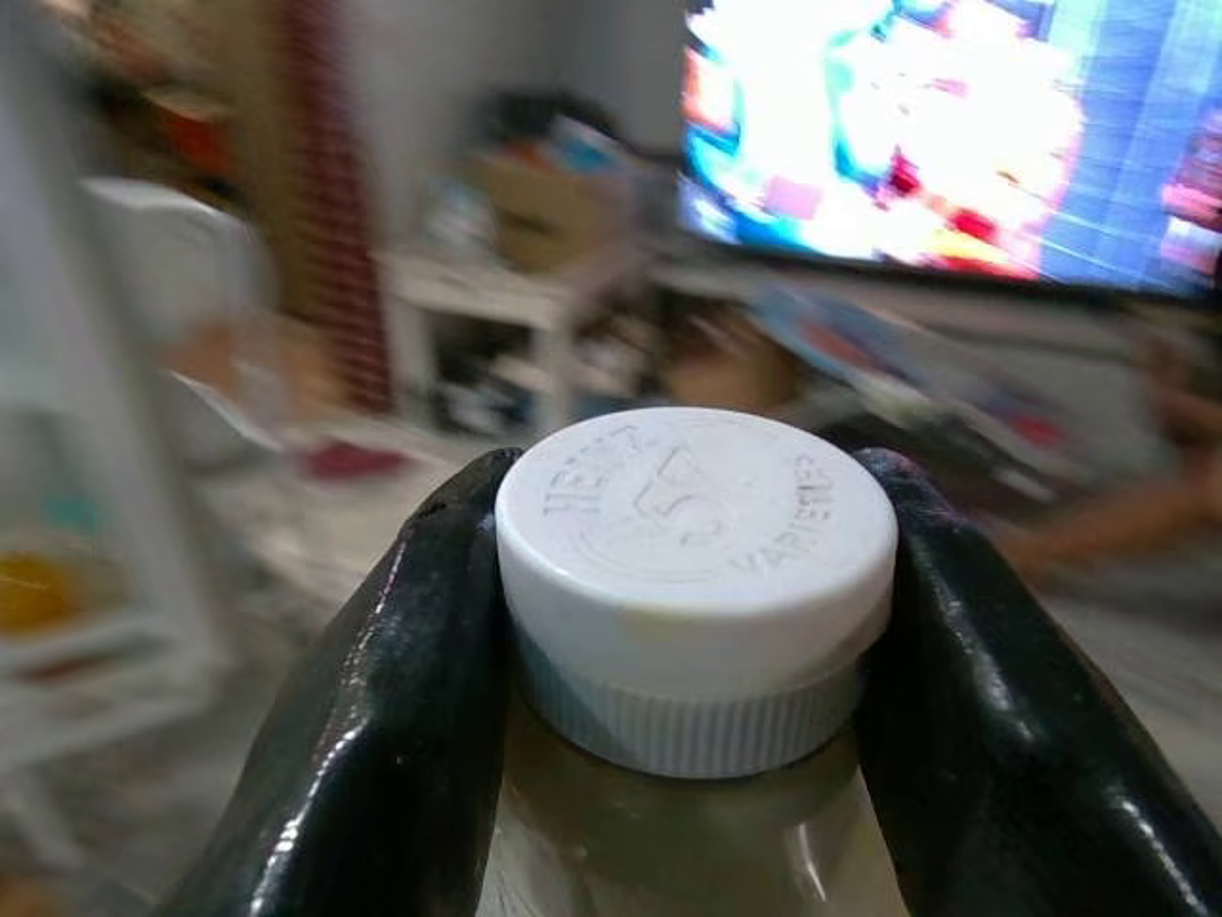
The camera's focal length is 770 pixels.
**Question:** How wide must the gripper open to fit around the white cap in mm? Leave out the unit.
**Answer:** 33

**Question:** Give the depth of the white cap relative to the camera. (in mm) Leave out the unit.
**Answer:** 64

